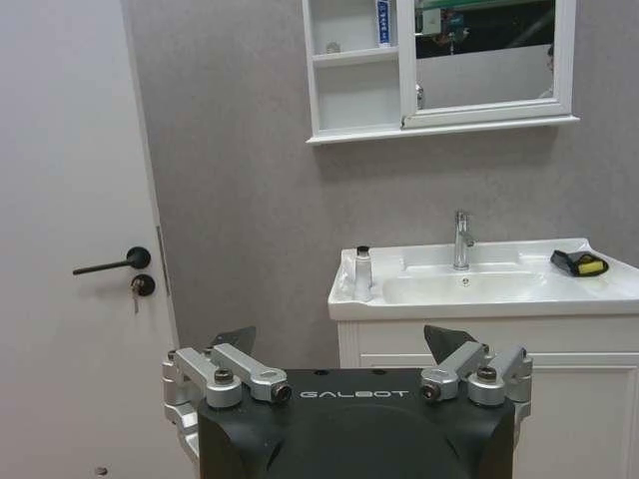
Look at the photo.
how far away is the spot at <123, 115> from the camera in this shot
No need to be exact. 80 centimetres
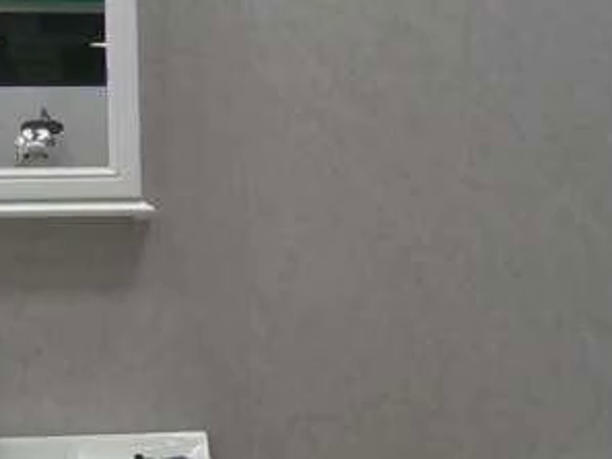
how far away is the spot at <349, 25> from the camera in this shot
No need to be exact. 140 centimetres
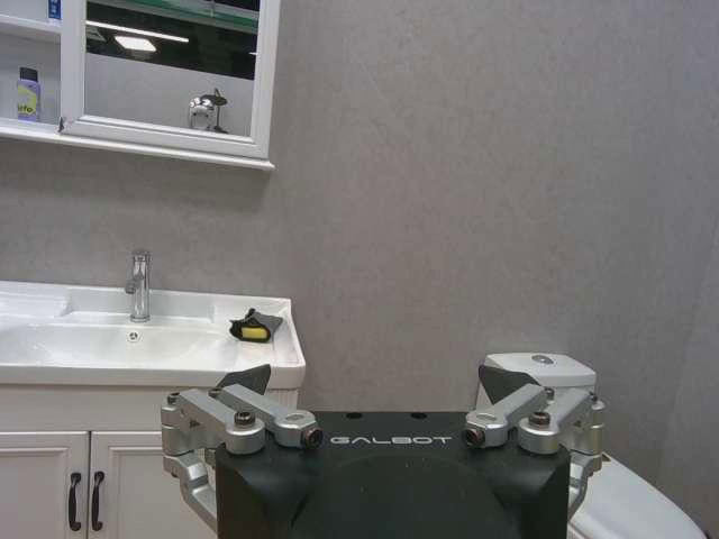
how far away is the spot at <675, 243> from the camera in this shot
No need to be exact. 154 centimetres
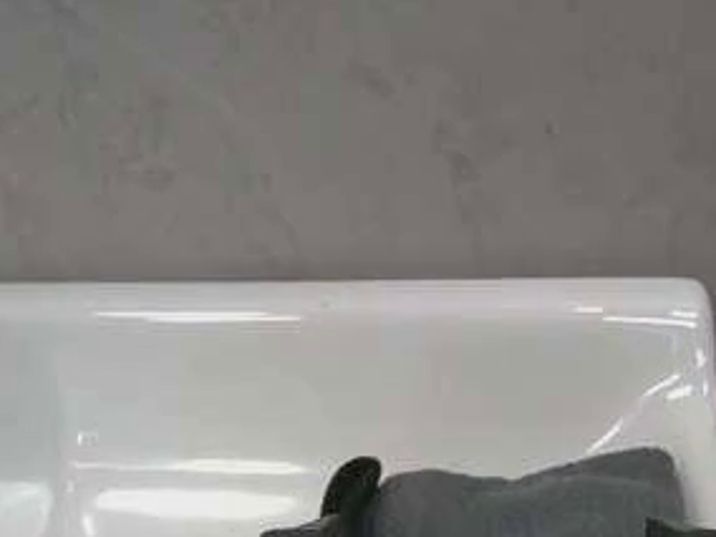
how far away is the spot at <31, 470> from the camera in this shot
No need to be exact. 34 centimetres
